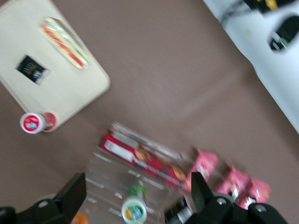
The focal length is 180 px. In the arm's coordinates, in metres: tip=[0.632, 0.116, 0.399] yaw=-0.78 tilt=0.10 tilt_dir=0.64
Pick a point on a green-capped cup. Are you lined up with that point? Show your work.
Green-capped cup: at (134, 210)
Going straight down, the gripper lands at: (147, 125)
Gap right in the image: about -0.031 m
Gap up in the image: about -0.171 m
Image right, in the arm's axes = (cos(yaw), sin(yaw)) = (cos(-0.78), sin(-0.78)) = (0.711, -0.703)
Image up, in the arm's axes = (-sin(yaw), cos(yaw)) = (0.703, 0.711)
Move = gap right * image right + gap up * image up = -0.031 * (0.711, -0.703) + (-0.171) * (0.703, 0.711) = (-0.142, -0.100) m
New position = tip + move = (0.632, 0.116) + (-0.142, -0.100) = (0.490, 0.016) m
Distance to move = sqrt((-0.142)^2 + (-0.100)^2) = 0.174 m
Lined up (within 0.02 m)? 0.174 >= 0.02, so no
